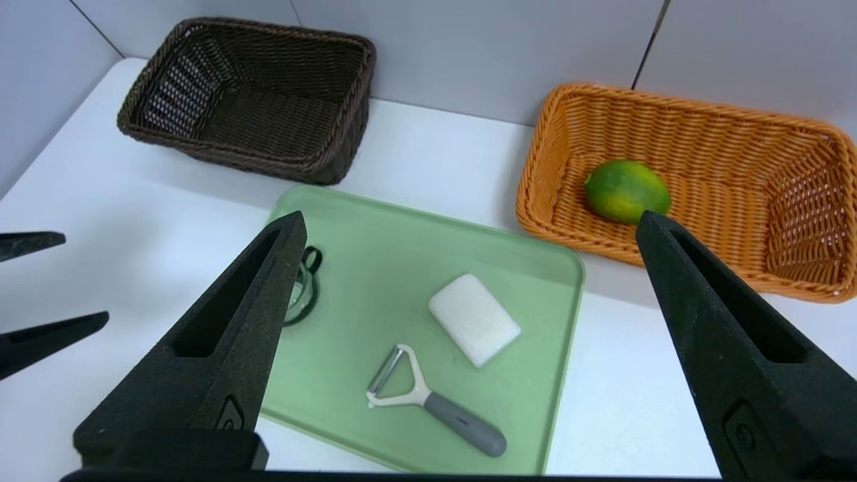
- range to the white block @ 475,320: 0.441m
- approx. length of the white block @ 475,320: 0.087m
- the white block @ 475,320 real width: 0.060m
